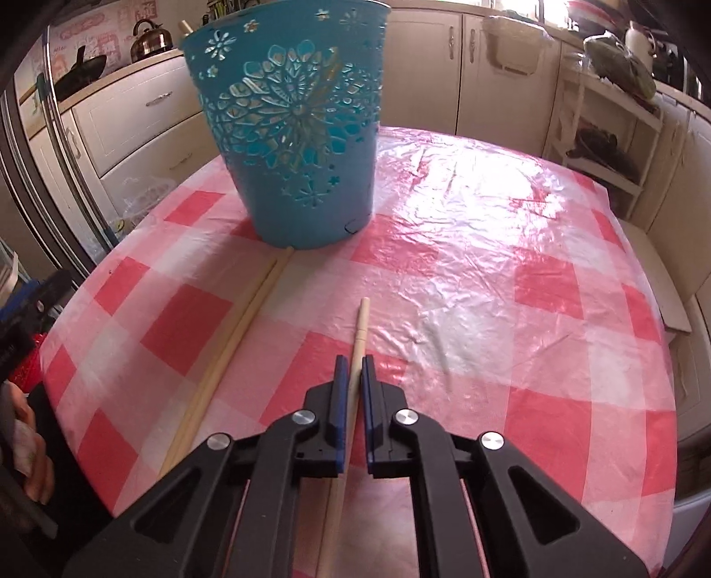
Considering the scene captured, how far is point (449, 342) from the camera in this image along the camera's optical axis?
0.137m

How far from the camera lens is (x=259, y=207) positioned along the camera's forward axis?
166mm

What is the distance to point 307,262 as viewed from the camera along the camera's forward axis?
0.594 feet

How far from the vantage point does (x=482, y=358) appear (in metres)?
0.129

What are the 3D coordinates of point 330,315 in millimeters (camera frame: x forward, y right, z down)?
(154, -14, 10)

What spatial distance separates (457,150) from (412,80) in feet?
2.684

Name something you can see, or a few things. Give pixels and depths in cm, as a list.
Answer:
- checked tabletop (488, 276): 16.4 cm

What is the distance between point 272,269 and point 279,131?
92 mm

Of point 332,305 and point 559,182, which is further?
point 559,182

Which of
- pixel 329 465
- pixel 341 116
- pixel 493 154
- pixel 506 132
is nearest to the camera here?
pixel 329 465

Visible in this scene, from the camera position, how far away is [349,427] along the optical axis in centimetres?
11.0

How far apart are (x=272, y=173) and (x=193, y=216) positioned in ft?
0.492

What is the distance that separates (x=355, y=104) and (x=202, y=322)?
6.19 inches

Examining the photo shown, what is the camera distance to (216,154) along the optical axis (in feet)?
3.756

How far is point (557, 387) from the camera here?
0.111 m

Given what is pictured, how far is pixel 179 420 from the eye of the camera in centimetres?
11.3

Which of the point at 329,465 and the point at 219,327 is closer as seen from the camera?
the point at 329,465

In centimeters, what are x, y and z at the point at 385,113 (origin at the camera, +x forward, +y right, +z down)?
(93.8, 12.1, -76.4)
